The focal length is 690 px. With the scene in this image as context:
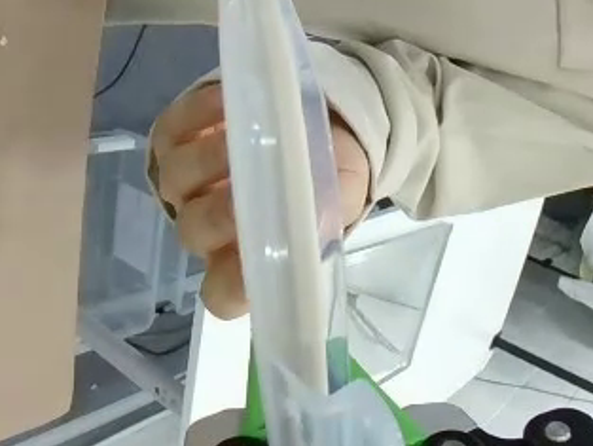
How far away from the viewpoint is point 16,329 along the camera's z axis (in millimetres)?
538

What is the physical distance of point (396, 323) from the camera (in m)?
1.14

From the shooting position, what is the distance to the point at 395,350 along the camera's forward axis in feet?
3.86

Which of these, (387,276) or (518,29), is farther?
(387,276)

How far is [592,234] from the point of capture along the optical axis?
8.861ft

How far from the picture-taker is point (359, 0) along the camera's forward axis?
0.47 meters

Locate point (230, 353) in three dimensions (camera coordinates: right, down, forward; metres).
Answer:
(-0.079, 0.155, 0.812)

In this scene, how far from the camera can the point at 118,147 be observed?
4.968 ft

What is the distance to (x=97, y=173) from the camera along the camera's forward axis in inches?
62.83

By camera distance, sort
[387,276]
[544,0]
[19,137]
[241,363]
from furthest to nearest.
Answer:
1. [387,276]
2. [241,363]
3. [19,137]
4. [544,0]

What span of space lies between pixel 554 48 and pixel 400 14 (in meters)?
0.11

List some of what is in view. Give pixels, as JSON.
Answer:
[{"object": "clear lid", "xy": [285, 245]}]

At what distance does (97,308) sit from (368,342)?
3.060 ft

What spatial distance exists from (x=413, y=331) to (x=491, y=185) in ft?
2.47

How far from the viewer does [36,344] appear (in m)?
0.56

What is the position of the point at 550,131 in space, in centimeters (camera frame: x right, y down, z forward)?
(17.6, -6.3, 45.7)

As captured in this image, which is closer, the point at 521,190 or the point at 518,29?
the point at 518,29

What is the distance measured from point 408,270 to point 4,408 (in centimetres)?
71.1
